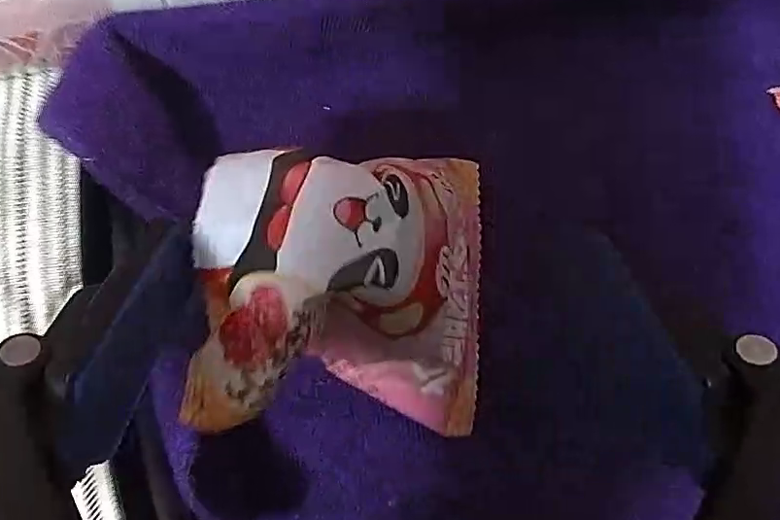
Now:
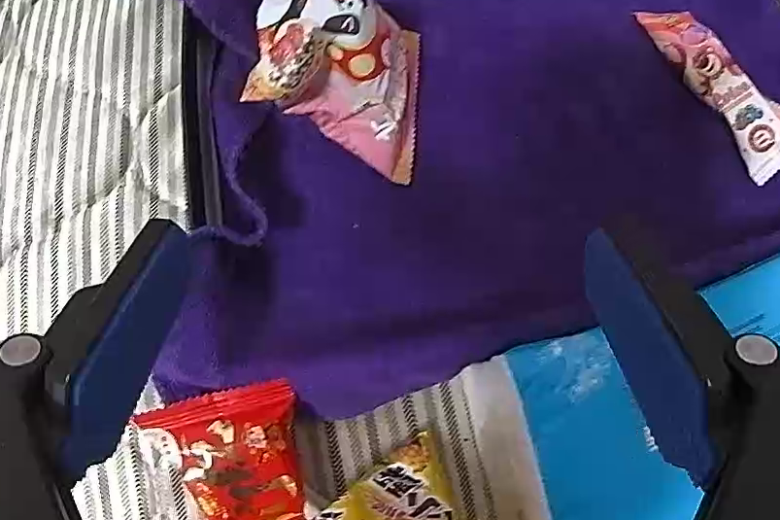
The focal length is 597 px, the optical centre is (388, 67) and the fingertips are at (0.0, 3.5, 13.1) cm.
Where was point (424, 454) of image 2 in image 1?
out of view
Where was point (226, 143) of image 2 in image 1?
[172, 435]
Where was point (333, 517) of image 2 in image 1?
out of view
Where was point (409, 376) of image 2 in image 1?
out of view
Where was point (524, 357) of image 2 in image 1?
out of view
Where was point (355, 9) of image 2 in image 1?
[386, 234]
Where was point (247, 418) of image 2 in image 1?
out of view
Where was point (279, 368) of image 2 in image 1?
out of view
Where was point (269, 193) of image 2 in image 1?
[253, 473]
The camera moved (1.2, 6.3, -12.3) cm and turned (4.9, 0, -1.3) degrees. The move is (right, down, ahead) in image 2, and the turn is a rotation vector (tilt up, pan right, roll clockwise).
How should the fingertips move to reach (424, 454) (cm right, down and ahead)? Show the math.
Match in image 1: out of view, so can't triangulate
Estimated depth ≈ 18.4 cm
Right of the camera ≈ 1.3 cm
Down from the camera ≈ 14.0 cm
Offset = (right, down, depth) - fingertips = (1.3, 14.0, 18.4) - (0.0, 3.5, 13.1) = (1.3, 10.5, 5.3) cm
Is that point where the fingertips would close? no
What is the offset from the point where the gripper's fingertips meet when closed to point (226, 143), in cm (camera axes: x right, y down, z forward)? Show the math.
Match in image 1: (172, 435)
Lens distortion: too large to triangulate
Estimated depth ≈ 23.0 cm
Right of the camera ≈ -6.4 cm
Down from the camera ≈ 3.0 cm
Offset = (right, down, depth) - fingertips = (-6.4, 3.0, 23.0) - (0.0, 3.5, 13.1) = (-6.4, -0.5, 9.9) cm
Is that point where the fingertips would close? no
